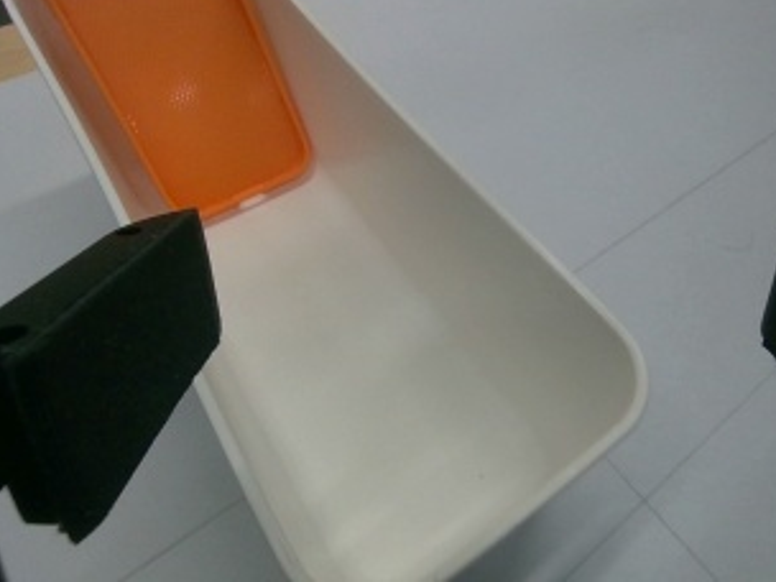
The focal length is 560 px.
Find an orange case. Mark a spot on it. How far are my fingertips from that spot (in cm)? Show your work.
Where the fingertips would meet: at (479, 252), depth ≈ 10.8 cm
Orange case: at (159, 24), depth ≈ 24.1 cm
Forward = object depth − fingertip depth = 24.1 − 10.8 = 13.3 cm
Right of the fingertips ≈ -13.4 cm
Down from the fingertips ≈ -10.6 cm
Total distance = √(forward² + right² + down²) = √(13.3² + (-13.4)² + (-10.6)²) = 21.7 cm
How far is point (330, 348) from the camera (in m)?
0.24
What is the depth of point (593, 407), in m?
0.17
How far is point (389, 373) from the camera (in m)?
0.23
